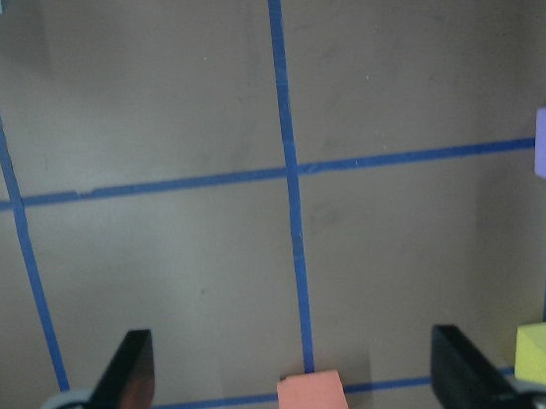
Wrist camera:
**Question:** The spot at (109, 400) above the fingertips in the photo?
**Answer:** No.

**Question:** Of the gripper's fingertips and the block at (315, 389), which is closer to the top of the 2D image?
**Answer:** The gripper's fingertips are nearer the top of the 2D image than the block at (315, 389).

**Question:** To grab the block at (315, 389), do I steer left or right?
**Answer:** It's right for the block at (315, 389).

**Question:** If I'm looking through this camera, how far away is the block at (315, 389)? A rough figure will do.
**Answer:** The block at (315, 389) sits about 44 cm away.

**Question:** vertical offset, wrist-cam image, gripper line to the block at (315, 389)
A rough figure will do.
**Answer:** Shift 18 cm down to line up.

